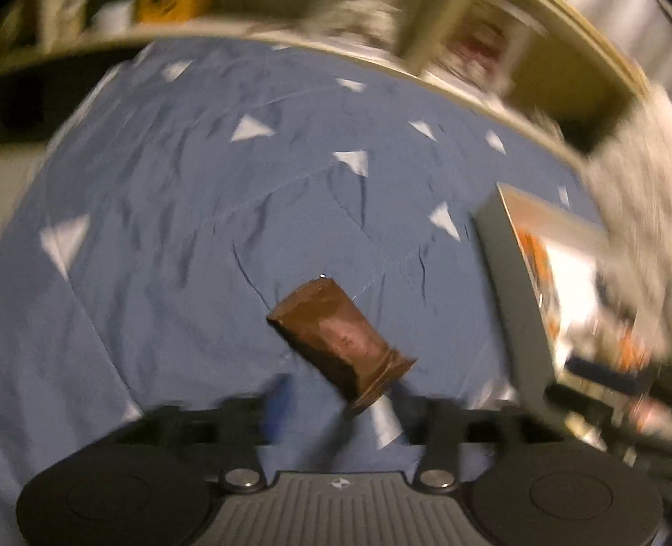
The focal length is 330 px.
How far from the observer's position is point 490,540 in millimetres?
38

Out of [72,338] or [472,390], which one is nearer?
[72,338]

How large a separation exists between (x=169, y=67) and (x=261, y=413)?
40.0cm

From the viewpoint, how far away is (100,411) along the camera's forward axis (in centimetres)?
12.8

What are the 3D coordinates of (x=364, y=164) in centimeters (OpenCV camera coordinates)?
(2.7, -10.4, 30.3)

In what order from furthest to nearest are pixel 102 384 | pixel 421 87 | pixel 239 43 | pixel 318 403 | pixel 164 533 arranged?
pixel 421 87
pixel 239 43
pixel 318 403
pixel 102 384
pixel 164 533

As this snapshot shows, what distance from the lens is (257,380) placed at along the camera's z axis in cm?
17.4

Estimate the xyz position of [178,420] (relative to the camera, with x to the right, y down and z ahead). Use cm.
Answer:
(-4.6, 4.2, 8.1)

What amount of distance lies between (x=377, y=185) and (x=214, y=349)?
0.203 m

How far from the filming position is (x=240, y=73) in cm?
32.2

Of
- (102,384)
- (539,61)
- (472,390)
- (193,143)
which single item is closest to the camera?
(102,384)

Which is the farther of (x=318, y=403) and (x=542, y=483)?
(x=318, y=403)

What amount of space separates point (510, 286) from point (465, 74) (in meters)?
0.457

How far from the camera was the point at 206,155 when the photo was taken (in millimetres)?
242

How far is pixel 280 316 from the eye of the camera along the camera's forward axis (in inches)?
7.75

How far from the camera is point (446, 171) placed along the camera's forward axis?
0.352 meters

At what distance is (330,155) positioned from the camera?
29.2 cm

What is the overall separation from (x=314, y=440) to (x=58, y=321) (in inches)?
6.55

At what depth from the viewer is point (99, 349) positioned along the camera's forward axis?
0.144 m

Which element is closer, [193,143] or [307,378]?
[307,378]

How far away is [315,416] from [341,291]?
0.083 m

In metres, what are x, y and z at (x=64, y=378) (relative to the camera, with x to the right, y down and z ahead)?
(-0.148, 0.052, 0.126)

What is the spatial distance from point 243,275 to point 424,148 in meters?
0.269
